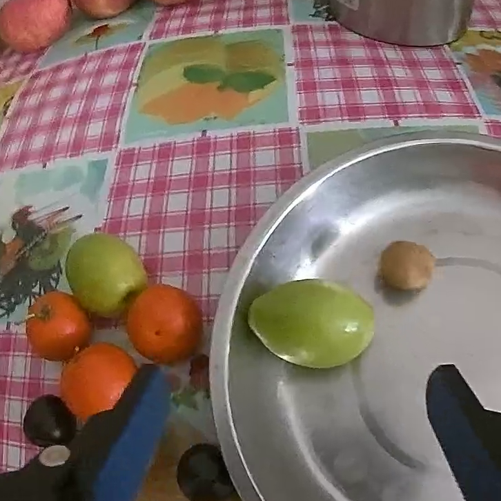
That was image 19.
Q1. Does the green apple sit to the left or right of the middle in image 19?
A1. left

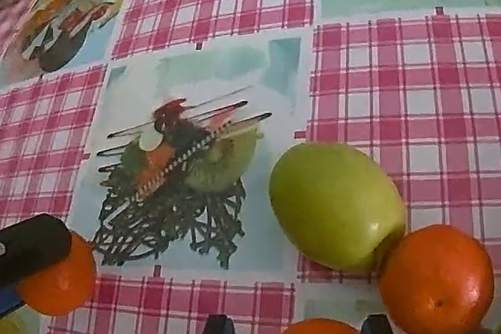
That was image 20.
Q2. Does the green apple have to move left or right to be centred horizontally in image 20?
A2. left

